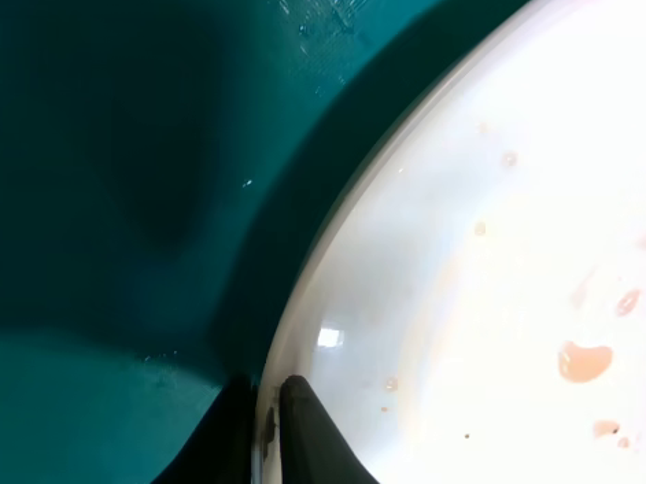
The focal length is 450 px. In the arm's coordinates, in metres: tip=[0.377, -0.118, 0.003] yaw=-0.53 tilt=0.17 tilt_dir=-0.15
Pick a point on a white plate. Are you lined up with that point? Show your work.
White plate: at (490, 335)
Spot straight below the gripper: (264, 395)
Offset right in the image ≈ 0.053 m
Offset up in the image ≈ 0.008 m
Image right, in the arm's axes = (cos(yaw), sin(yaw)) = (cos(-0.53), sin(-0.53)) = (0.863, -0.506)
Image up, in the arm's axes = (-sin(yaw), cos(yaw)) = (0.506, 0.863)
Move = offset right × image right + offset up × image up = 0.053 × (0.863, -0.506) + 0.008 × (0.506, 0.863) = (0.050, -0.020) m
Target = tip + move = (0.377, -0.118) + (0.050, -0.020) = (0.427, -0.138) m
Distance to move = √(0.050² + (-0.020)²) = 0.054 m
Lined up (within 0.02 m)? 0.054 ≥ 0.02, so no
